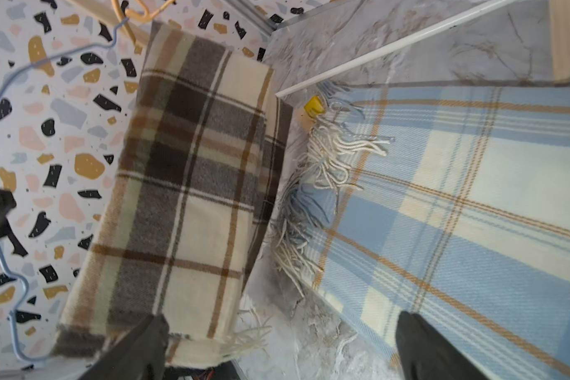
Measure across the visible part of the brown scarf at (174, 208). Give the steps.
Real size ≈ 20.9 cm
Opposite edges: (113, 189), (263, 236)
Size in the image = sqrt((263 - 113)^2 + (236 - 189)^2) = 157 px
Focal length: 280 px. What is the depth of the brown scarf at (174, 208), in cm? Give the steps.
Distance from the camera = focal length * real size / size in the image = 280 * 20.9 / 157 = 37.3 cm
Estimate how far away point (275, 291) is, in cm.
49.2
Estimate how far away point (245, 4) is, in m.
0.799
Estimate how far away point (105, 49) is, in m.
0.663
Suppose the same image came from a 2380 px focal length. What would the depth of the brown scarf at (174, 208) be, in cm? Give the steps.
Distance from the camera = focal length * real size / size in the image = 2380 * 20.9 / 157 = 316.8 cm
